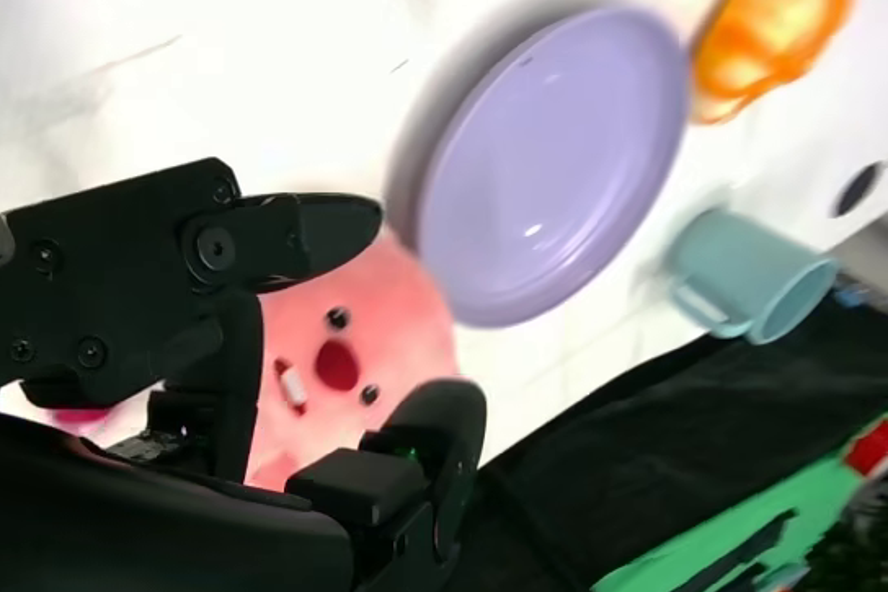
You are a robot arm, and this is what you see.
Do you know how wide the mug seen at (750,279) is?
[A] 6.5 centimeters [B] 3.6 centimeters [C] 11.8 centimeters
[C]
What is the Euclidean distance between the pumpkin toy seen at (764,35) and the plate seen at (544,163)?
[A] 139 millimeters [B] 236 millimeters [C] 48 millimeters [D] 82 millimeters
[A]
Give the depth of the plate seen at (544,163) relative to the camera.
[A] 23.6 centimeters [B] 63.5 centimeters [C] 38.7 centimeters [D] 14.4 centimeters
[C]
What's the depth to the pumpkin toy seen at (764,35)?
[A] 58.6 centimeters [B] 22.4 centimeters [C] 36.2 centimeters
[C]
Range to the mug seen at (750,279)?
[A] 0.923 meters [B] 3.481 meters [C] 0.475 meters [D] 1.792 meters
[C]
